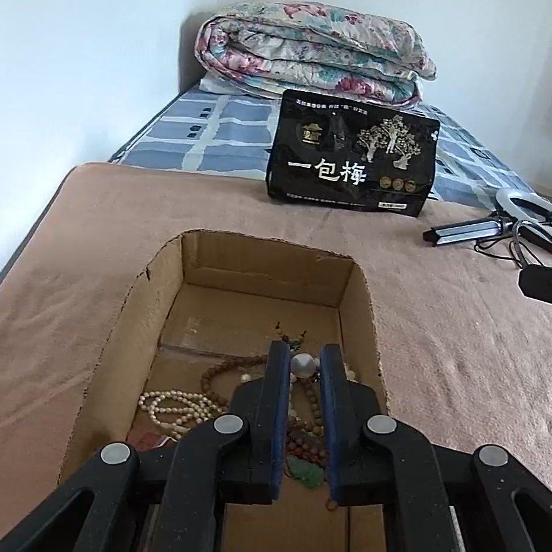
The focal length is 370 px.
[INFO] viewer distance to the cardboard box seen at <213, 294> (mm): 336
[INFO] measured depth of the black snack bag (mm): 480
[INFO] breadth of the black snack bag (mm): 147
